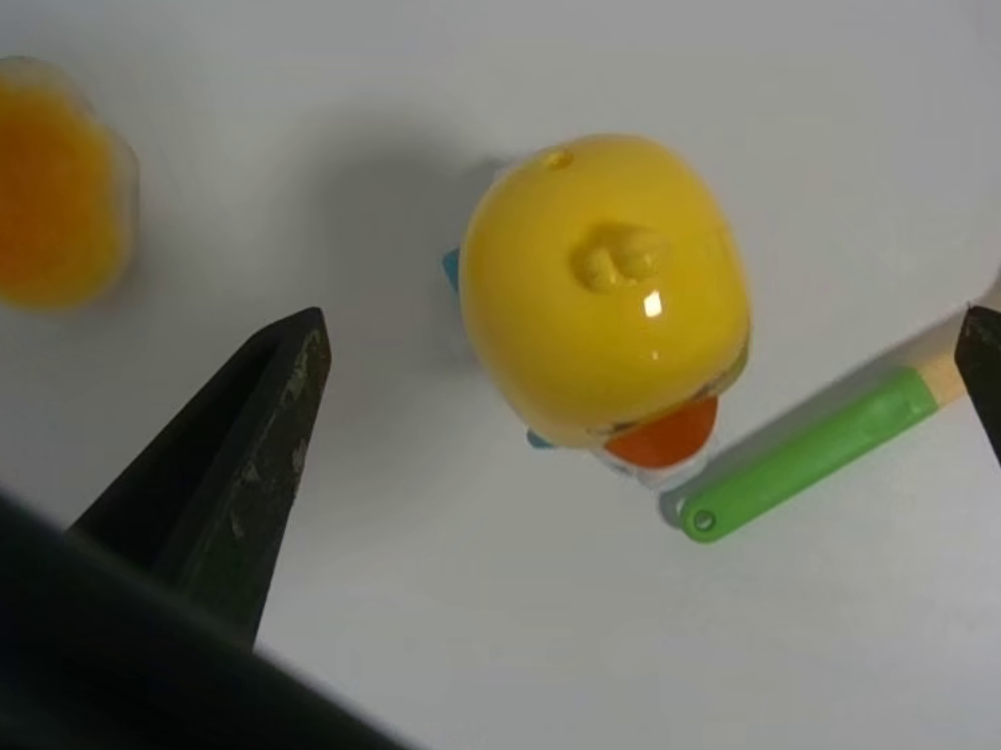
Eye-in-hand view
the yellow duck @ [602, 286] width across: 4.6 cm.
